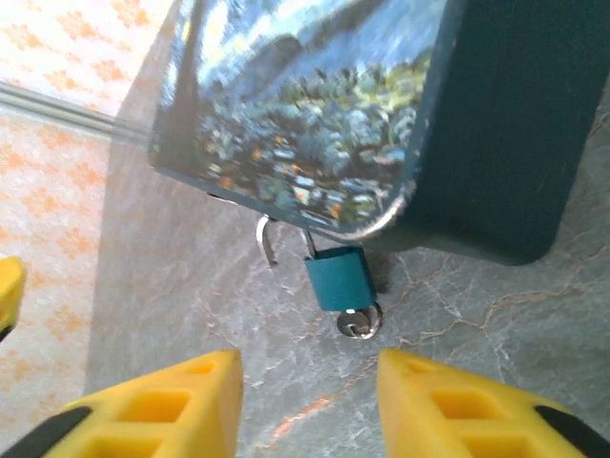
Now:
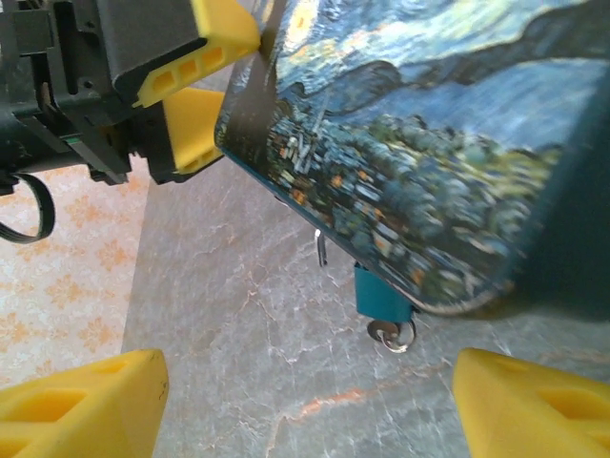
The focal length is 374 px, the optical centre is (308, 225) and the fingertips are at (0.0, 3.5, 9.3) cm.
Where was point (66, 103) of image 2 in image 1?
out of view
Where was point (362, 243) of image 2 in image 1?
[284, 201]
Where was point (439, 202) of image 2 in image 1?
[344, 136]
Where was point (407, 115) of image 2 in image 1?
[308, 73]
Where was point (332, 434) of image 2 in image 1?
[306, 451]
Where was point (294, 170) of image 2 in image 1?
[219, 160]
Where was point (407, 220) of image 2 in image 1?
[320, 164]
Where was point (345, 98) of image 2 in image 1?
[256, 79]
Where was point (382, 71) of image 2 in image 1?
[284, 43]
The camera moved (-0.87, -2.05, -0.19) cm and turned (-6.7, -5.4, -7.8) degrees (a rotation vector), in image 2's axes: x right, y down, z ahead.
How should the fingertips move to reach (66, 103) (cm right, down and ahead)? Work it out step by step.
Match in image 1: out of view, so can't triangulate
Estimated depth ≈ 13.2 cm
Right of the camera ≈ -8.7 cm
Down from the camera ≈ -4.4 cm
Offset = (right, down, depth) - fingertips = (-8.7, -4.4, 13.2) - (0.0, 3.5, 9.3) = (-8.7, -7.9, 3.9) cm
Between the fingers? no
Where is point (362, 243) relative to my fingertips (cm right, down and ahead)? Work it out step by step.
Match in image 1: (284, 201)
Lens distortion: small
Corrected for the turn = (284, 201) rotated by (6.7, 5.4, 7.8) degrees = (326, 156)
Parallax in y = 156 - 243 = -87 px
Pixels from centre = 156 - 225 = -69 px
Depth = (focal length × move down - pixels from centre × move ahead) / parallax = (374 × (-2.05) - (-69) × (-0.19)) / (-87) = (-766.7 - 13.11) / (-87) = -779.81 / (-87) = 9.0 cm
Right of the camera = (x - centre x) × depth / focal length = (362 - 308) × 9.0 / 374 = 1.3 cm
Down from the camera = (y - centre y) × depth / focal length = (243 - 225) × 9.0 / 374 = 0.4 cm
Offset = (right, down, depth) - fingertips = (1.3, 0.4, 9.0) - (0.0, 3.5, 9.3) = (1.3, -3.1, -0.3) cm
Between the fingers? no
